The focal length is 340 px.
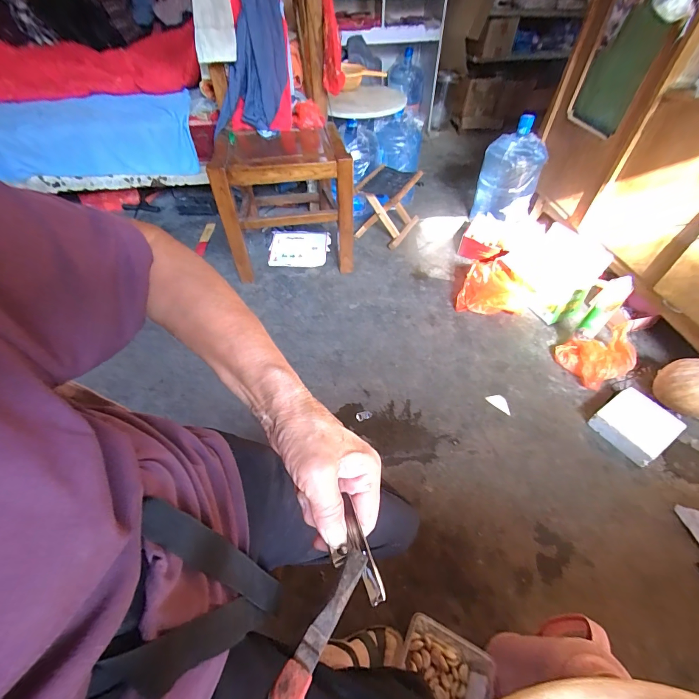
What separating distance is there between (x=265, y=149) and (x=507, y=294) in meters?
1.060

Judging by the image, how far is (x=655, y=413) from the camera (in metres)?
0.945

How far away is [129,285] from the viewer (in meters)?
0.252

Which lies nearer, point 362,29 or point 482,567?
point 482,567

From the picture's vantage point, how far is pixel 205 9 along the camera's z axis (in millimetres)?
973

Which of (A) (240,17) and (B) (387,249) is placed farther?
(B) (387,249)

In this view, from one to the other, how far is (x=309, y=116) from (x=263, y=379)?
136.2 centimetres

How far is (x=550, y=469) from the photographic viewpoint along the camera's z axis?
91.3cm

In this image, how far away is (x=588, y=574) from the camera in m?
0.762

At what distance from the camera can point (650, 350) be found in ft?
3.698

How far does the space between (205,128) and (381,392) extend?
1235mm

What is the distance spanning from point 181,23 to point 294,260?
1278 mm

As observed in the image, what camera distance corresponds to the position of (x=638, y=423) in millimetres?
916

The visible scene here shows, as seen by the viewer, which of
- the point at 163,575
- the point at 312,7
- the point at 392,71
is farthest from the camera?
the point at 392,71

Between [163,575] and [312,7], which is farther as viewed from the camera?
[312,7]

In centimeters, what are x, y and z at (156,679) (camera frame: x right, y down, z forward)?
(-12.1, 20.7, 21.1)

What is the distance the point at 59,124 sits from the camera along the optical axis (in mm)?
1317

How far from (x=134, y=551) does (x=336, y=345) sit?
1.054 meters

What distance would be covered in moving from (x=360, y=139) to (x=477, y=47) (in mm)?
1274

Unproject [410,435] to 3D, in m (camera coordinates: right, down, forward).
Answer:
(0.181, 0.254, 0.996)

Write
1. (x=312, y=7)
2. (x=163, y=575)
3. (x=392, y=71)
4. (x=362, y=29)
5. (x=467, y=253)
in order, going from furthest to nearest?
(x=392, y=71)
(x=362, y=29)
(x=467, y=253)
(x=312, y=7)
(x=163, y=575)

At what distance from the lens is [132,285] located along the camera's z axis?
254mm

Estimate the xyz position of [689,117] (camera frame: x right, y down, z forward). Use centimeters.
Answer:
(95.3, -65.0, 94.3)
